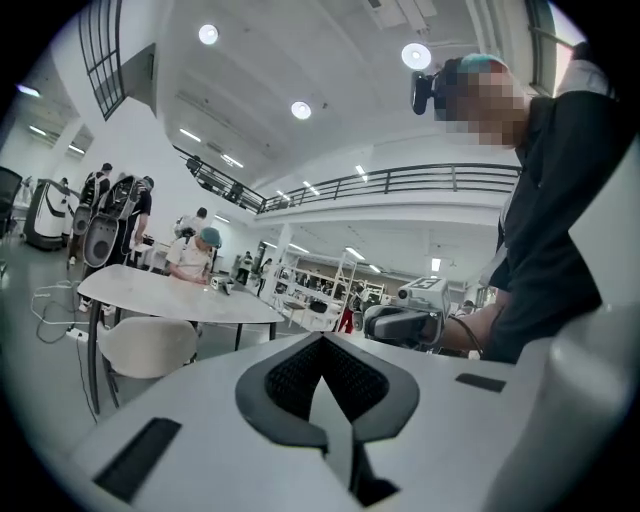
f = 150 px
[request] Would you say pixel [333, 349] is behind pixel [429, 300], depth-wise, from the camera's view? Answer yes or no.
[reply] No.
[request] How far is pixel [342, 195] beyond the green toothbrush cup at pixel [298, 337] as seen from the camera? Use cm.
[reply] No green toothbrush cup visible.
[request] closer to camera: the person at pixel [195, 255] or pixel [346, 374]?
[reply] pixel [346, 374]
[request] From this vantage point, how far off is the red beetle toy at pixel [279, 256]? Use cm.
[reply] Not found.
